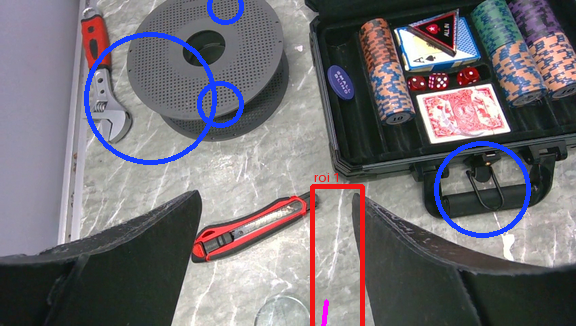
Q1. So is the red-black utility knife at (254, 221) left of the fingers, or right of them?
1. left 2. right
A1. 1

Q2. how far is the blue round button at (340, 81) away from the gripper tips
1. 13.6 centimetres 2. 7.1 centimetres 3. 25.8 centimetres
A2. 3

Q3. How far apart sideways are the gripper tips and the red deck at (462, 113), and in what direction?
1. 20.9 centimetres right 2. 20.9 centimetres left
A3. 1

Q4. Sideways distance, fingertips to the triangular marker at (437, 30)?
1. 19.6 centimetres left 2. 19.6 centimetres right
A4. 2

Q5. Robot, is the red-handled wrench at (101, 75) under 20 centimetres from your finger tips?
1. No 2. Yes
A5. 1

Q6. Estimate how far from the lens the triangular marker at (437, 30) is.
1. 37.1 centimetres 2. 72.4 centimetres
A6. 1

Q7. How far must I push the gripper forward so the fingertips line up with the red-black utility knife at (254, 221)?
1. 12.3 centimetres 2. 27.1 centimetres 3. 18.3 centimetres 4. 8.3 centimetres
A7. 4

